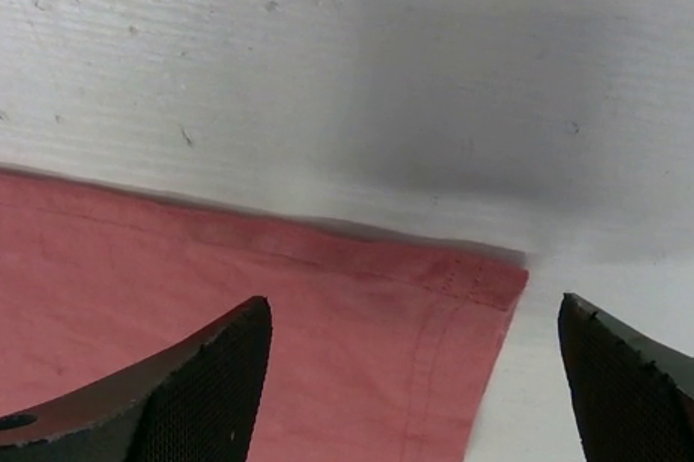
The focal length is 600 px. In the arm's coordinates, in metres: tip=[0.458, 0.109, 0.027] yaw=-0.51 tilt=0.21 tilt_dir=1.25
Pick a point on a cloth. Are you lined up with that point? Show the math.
Cloth: pixel (64, 281)
Spot straight below the gripper: (417, 249)
Offset right in the picture ≈ -0.104 m
Offset up in the picture ≈ -0.016 m
Picture right, in the arm's axes = (cos(yaw), sin(yaw)) = (cos(-0.51), sin(-0.51)) = (0.873, -0.488)
Picture up, in the arm's axes = (-sin(yaw), cos(yaw)) = (0.488, 0.873)
Move = offset right × picture right + offset up × picture up = -0.104 × (0.873, -0.488) + (-0.016) × (0.488, 0.873) = (-0.099, 0.037) m
Target = tip + move = (0.458, 0.109) + (-0.099, 0.037) = (0.359, 0.146) m
Distance to move = √((-0.099)² + 0.037²) = 0.106 m
Lined up (within 0.02 m)? 0.106 ≥ 0.02, so no
